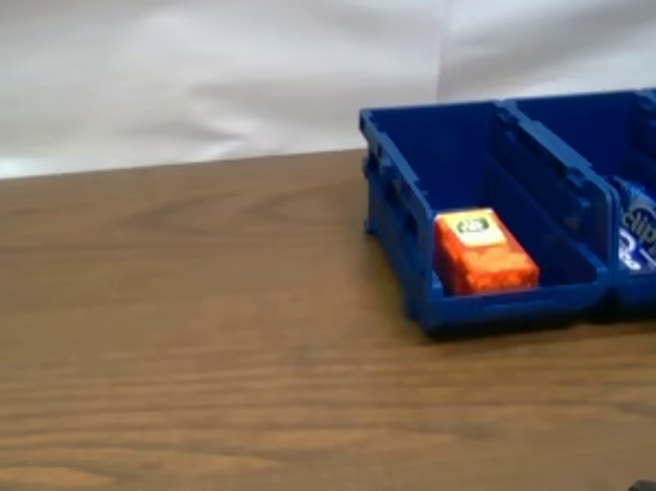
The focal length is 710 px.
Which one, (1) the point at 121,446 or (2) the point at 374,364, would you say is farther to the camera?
(2) the point at 374,364

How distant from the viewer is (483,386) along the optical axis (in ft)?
1.218

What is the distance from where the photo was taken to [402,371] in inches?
15.00

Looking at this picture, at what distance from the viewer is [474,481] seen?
1.041ft

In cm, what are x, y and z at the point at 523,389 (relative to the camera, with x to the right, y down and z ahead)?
(9.8, 7.3, 37.0)

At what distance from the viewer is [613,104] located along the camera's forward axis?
0.512 m

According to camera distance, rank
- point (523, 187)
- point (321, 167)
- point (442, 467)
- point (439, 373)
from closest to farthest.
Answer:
point (442, 467) → point (439, 373) → point (523, 187) → point (321, 167)

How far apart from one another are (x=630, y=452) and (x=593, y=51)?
0.400m

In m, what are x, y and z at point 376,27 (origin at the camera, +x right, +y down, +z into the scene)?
(0.037, -0.175, 0.580)

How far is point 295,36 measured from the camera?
0.571 m

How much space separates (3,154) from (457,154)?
370 mm

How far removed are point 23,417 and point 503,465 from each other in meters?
0.234

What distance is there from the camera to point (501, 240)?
1.351ft

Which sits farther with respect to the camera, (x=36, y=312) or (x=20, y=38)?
(x=20, y=38)

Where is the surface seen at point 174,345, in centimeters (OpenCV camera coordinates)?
(-8.8, 5.7, 39.8)

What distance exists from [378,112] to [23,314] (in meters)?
0.265

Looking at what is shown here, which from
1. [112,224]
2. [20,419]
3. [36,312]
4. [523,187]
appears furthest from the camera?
[112,224]

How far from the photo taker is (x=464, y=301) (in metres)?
0.379

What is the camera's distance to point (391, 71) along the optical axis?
0.602 metres

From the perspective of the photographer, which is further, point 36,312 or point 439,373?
point 36,312

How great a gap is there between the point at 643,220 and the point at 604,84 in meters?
0.238

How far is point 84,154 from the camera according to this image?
0.591 metres

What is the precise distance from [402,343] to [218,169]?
0.270m
